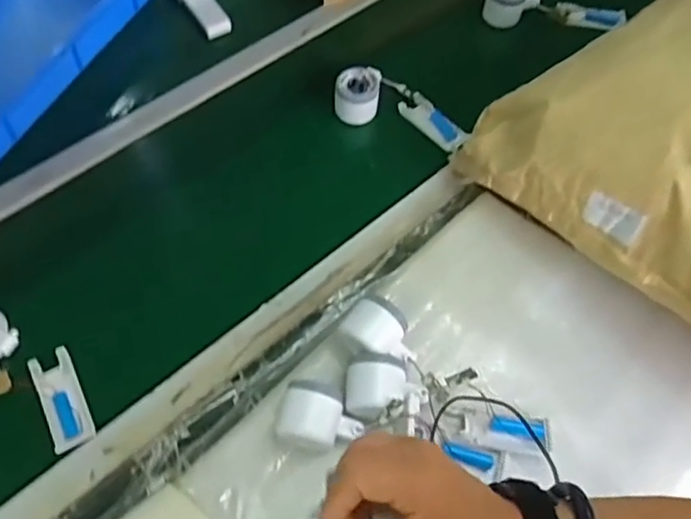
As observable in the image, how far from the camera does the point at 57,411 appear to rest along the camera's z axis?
1.933 ft

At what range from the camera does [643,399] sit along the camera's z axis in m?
0.64

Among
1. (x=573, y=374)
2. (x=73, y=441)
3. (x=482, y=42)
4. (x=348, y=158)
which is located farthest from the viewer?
(x=482, y=42)

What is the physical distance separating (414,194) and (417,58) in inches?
10.12

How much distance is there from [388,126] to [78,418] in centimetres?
52.0

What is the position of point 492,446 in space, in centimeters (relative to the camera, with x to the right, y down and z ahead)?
(14.6, 18.6, 59.4)

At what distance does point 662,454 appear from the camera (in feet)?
2.04

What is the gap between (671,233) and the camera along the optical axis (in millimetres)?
580

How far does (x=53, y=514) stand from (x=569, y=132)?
2.083ft

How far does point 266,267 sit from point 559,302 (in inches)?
15.09

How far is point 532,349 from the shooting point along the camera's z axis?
674mm

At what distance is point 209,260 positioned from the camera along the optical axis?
2.711ft

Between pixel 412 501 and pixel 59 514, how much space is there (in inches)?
15.71

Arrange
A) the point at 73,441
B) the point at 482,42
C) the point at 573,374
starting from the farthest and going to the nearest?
the point at 482,42 → the point at 573,374 → the point at 73,441

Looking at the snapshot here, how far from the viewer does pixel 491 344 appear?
67.4cm

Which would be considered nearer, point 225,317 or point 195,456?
point 195,456

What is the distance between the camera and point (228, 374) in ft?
2.05

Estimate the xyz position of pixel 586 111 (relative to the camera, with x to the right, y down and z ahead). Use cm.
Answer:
(24.8, -15.3, 61.1)

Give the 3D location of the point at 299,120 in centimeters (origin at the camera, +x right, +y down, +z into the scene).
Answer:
(-6.4, -19.1, 80.4)

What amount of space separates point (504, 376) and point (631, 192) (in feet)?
0.77

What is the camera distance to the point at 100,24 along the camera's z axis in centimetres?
83.6

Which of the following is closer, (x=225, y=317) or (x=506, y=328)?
(x=506, y=328)

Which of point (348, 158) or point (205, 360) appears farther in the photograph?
point (348, 158)
